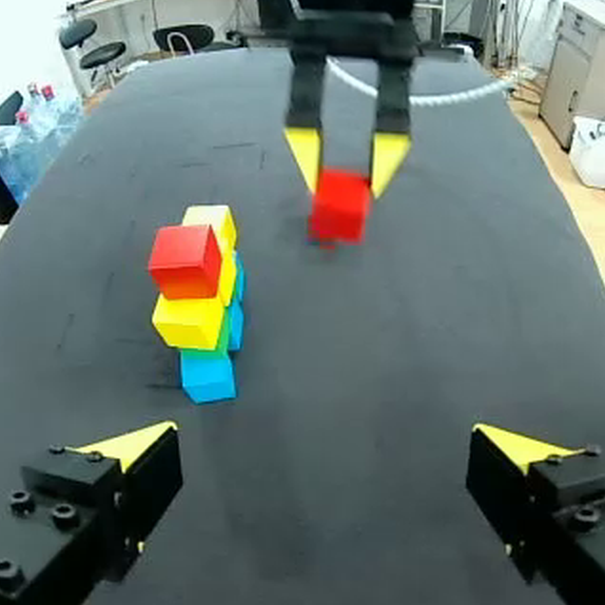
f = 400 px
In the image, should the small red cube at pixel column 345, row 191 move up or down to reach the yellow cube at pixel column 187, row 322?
Down.
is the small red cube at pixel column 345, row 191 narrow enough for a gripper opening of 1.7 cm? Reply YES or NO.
NO.
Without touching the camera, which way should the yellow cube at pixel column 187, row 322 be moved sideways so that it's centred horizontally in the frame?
Right.
